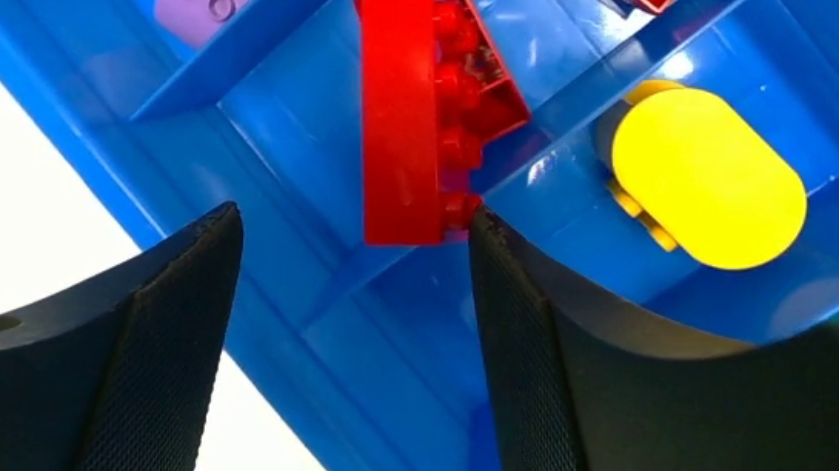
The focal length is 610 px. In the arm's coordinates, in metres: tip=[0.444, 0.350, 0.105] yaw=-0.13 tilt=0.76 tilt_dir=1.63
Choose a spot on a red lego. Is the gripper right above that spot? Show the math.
Red lego: at (417, 119)
Going straight down, the gripper lands at: (353, 217)
Error right in the picture ≈ 0.015 m
Error up in the picture ≈ 0.025 m
Picture right, in the arm's axes = (cos(yaw), sin(yaw)) = (cos(-0.13), sin(-0.13)) = (0.992, -0.130)
Picture up, in the arm's axes = (-sin(yaw), cos(yaw)) = (0.130, 0.992)
Move = error right × picture right + error up × picture up = 0.015 × (0.992, -0.130) + 0.025 × (0.130, 0.992) = (0.018, 0.023) m
Goal = tip + move = (0.444, 0.350) + (0.018, 0.023) = (0.462, 0.373) m
Distance to move = √(0.018² + 0.023²) = 0.029 m
Lined up (within 0.02 m)? 0.029 ≥ 0.02, so no
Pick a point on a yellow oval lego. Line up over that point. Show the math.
Yellow oval lego: at (707, 176)
Going straight down, the gripper lands at: (353, 217)
Error right in the picture ≈ 0.098 m
Error up in the picture ≈ 0.006 m
Picture right, in the arm's axes = (cos(yaw), sin(yaw)) = (cos(-0.13), sin(-0.13)) = (0.992, -0.130)
Picture up, in the arm's axes = (-sin(yaw), cos(yaw)) = (0.130, 0.992)
Move = error right × picture right + error up × picture up = 0.098 × (0.992, -0.130) + 0.006 × (0.130, 0.992) = (0.098, -0.007) m
Goal = tip + move = (0.444, 0.350) + (0.098, -0.007) = (0.542, 0.343) m
Distance to move = √(0.098² + (-0.007)²) = 0.098 m
Lined up to begin with (within 0.02 m)? 0.098 ≥ 0.02, so no
